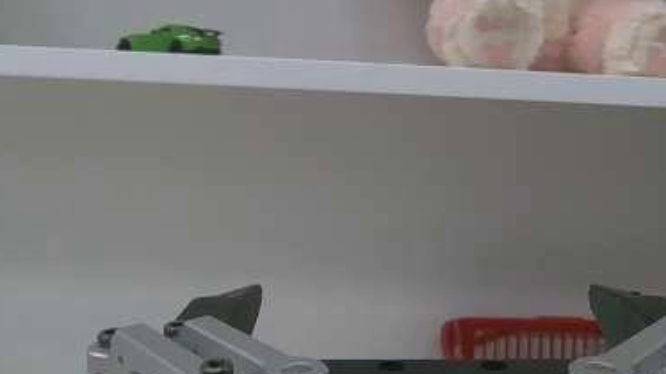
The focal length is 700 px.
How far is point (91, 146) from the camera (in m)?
0.66
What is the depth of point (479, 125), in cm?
67.4
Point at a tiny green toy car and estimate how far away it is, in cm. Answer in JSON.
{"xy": [171, 38], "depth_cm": 50.1}
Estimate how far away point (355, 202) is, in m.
0.68
